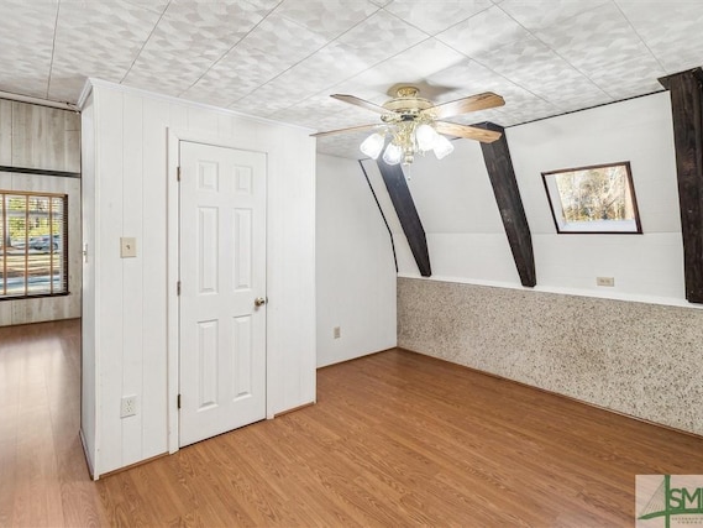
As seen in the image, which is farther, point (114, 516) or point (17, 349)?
point (17, 349)

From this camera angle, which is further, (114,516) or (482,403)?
(482,403)

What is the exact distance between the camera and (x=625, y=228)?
3.04 m

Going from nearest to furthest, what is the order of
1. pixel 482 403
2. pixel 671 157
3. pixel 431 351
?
pixel 671 157 → pixel 482 403 → pixel 431 351

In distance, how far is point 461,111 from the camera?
1931 mm

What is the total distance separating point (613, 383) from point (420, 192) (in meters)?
2.52

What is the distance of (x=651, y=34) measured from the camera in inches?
66.9

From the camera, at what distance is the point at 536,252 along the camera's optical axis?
3657mm

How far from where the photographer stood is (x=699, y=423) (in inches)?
109

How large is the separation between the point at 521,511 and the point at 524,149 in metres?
2.56

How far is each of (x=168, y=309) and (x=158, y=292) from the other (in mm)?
131

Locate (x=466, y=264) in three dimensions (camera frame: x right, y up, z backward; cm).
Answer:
(129, 0, -432)

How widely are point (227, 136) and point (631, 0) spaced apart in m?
2.43

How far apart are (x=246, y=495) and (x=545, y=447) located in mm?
2016

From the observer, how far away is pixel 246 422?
3.04m

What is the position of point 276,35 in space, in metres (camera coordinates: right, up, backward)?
(-0.34, 1.04, -1.79)

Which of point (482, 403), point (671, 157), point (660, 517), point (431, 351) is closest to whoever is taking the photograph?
point (660, 517)

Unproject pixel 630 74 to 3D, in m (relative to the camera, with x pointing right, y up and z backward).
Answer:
(1.57, 1.06, -2.13)

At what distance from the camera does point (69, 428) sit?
118 inches

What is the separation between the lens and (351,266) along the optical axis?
182 inches

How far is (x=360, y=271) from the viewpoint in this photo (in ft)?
15.5

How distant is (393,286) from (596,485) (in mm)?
3182

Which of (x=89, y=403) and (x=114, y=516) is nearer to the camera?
(x=114, y=516)
